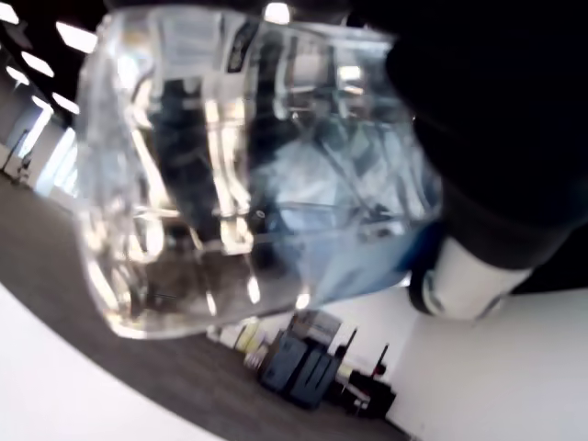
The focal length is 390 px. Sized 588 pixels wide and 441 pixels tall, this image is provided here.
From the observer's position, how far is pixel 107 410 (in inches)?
16.34

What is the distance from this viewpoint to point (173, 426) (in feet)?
1.613

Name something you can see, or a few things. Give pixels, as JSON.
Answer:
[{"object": "bottle", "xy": [248, 175]}]

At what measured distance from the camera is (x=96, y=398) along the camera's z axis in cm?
42.6

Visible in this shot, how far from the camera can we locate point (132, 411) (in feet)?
1.510

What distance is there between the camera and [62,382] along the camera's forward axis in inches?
15.64
